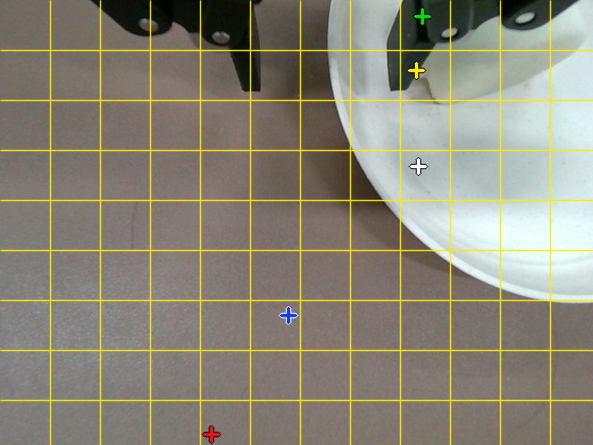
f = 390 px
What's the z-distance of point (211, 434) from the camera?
16.0 centimeters.
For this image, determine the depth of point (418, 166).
16.3 centimeters.
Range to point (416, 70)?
13.9 centimeters.
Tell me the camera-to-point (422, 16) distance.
11.7 centimeters.
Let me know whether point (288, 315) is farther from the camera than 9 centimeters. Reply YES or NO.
YES.
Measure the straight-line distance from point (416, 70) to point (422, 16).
2.4 centimeters.
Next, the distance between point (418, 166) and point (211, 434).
14.0 centimeters.
